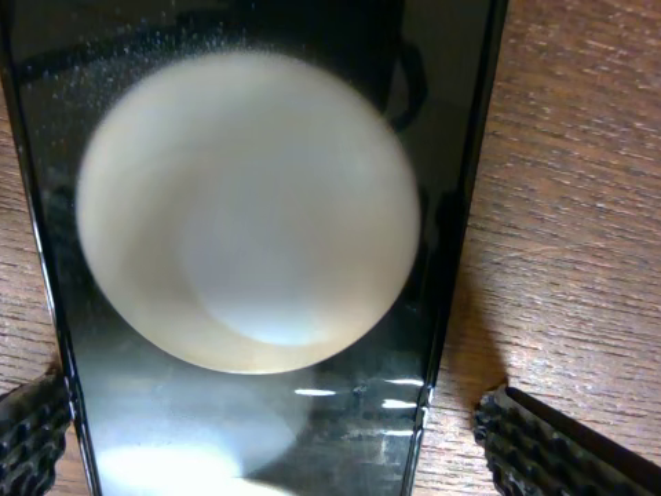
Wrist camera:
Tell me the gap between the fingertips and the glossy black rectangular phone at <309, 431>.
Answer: Approx. 1.0 cm.
